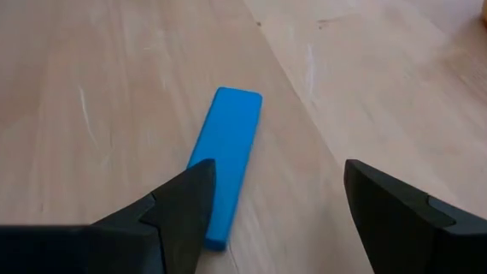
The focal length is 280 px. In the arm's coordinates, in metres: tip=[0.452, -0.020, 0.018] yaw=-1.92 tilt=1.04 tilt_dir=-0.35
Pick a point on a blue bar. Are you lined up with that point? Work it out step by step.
Blue bar: at (227, 162)
Where the gripper would land if it went straight down: (276, 196)
Gap right in the image ≈ -0.023 m
Gap up in the image ≈ 0.010 m
Image right, in the arm's axes = (cos(yaw), sin(yaw)) = (cos(-1.92), sin(-1.92)) = (-0.342, -0.940)
Image up, in the arm's axes = (-sin(yaw), cos(yaw)) = (0.940, -0.342)
Move = gap right · image right + gap up · image up = -0.023 · (-0.342, -0.940) + 0.010 · (0.940, -0.342) = (0.017, 0.018) m
New position = tip + move = (0.452, -0.020) + (0.017, 0.018) = (0.469, -0.002) m
Length of the move = √(0.017² + 0.018²) = 0.025 m
Lined up (within 0.02 m)? 0.025 ≥ 0.02, so no
